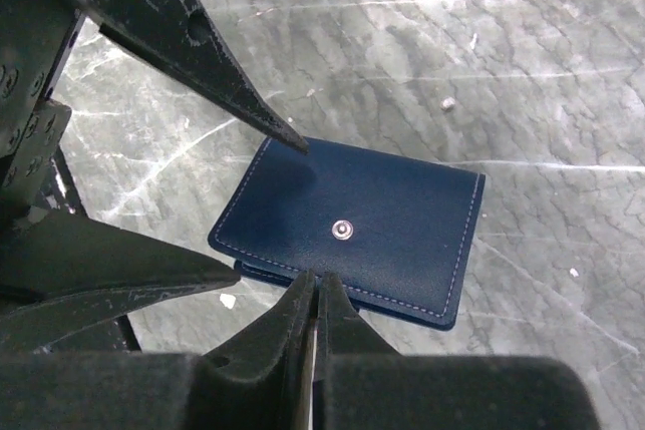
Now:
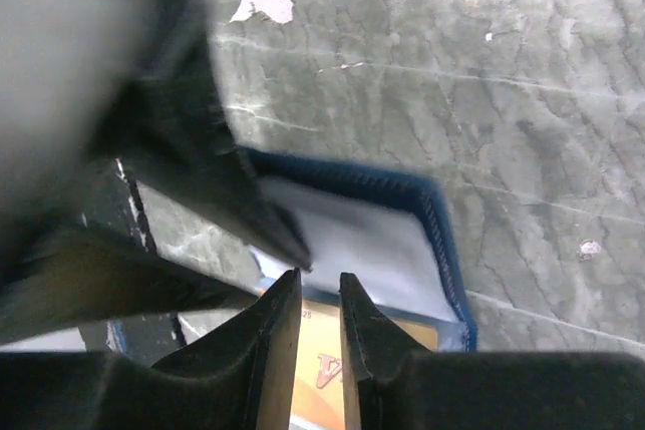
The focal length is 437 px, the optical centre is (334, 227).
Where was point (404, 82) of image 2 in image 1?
[305, 16]
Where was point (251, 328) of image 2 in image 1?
on the gripper
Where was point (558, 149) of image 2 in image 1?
[414, 41]
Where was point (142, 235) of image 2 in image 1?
[72, 210]
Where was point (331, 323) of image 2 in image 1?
hidden
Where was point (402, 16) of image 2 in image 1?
out of view
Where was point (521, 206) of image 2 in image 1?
[399, 86]
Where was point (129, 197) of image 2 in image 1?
[56, 175]
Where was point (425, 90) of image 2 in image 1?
[321, 19]
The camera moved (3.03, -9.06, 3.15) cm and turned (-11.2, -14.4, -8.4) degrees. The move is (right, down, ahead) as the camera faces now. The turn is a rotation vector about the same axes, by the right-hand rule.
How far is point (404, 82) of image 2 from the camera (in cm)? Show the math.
In image 1: (305, 16)
Lens distortion: small
Without the rotation = (305, 16) rotated by (11.2, 14.4, 8.4) degrees = (463, -103)
Parallax in y = -103 - 82 = -185 px
Pixels from centre = -103 - 227 = -330 px
Depth = (focal length * move down - pixels from centre * move ahead) / parallax = (437 * (-9.06) - (-330) * 3.15) / (-185) = (-3959.22 - (-1039.5)) / (-185) = -2919.72 / (-185) = 15.8 cm
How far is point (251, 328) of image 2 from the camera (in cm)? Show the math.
In image 1: it moves with the camera, so can't triangulate
Depth ≈ 9.3 cm
